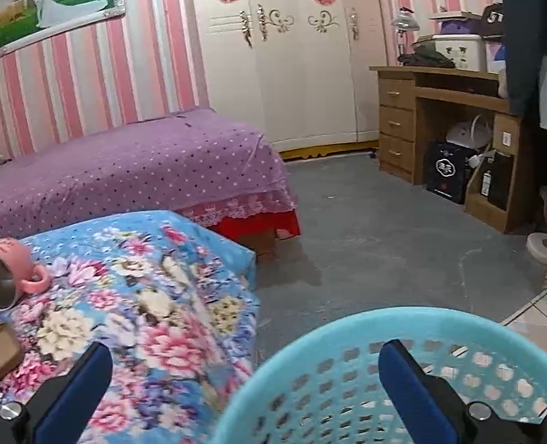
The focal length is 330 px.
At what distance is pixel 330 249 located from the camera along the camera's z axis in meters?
1.308

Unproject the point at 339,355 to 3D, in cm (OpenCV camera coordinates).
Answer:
(5.1, 9.9, 22.7)

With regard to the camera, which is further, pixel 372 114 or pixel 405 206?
pixel 372 114

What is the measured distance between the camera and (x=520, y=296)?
2.940ft

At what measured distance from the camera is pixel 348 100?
253.2 centimetres

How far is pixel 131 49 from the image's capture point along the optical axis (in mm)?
2364

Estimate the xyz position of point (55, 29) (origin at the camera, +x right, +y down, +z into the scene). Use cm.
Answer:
(-183.7, -175.8, 201.3)

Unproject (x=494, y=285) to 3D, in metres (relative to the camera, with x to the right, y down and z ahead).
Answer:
(0.815, 0.209, 0.973)

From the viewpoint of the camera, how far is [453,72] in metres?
1.374

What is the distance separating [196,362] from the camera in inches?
9.10

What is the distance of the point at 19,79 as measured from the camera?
2.062 metres

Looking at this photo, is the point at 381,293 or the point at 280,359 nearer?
the point at 280,359

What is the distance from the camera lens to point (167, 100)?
8.687ft

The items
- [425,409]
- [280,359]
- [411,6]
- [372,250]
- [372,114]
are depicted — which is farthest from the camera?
[372,114]

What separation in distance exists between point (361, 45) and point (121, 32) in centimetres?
204.6

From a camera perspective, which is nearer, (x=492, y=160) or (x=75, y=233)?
(x=75, y=233)

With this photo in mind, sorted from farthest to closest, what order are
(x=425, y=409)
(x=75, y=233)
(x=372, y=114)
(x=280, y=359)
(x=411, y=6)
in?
(x=372, y=114) → (x=411, y=6) → (x=75, y=233) → (x=280, y=359) → (x=425, y=409)

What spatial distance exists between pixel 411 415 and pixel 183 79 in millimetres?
2989

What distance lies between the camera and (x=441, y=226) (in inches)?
55.45

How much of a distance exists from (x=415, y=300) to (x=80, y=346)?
3.260 feet

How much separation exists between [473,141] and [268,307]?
57.43 inches

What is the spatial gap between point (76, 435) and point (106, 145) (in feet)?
4.968

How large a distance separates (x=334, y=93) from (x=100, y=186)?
6.901 ft
